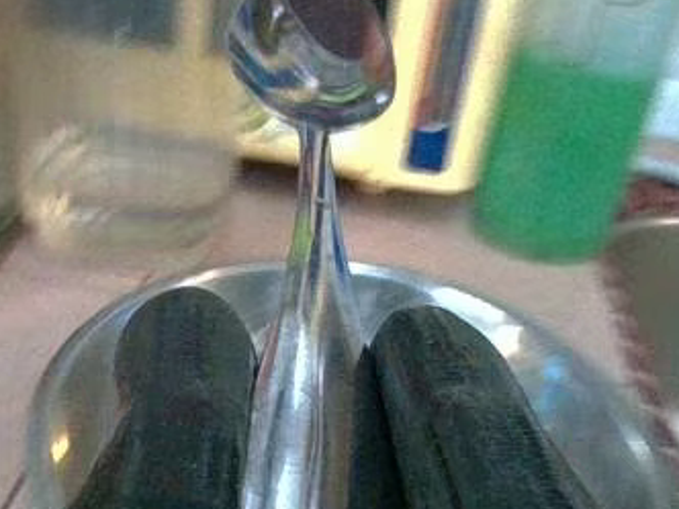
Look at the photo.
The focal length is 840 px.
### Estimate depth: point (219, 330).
9.1cm

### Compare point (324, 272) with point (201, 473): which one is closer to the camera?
point (201, 473)

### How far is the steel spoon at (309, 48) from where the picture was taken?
12.7cm

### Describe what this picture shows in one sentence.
Two black gripper fingers hold a shiny metal spoon upright over a round metal dish on a counter, with a container of green liquid and a clear jar blurred in the background.

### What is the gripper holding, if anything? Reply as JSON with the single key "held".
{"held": "metal spoon"}

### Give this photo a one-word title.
Spoon

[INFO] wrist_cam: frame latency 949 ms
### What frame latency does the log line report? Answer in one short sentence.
The reported frame latency is 949 ms.

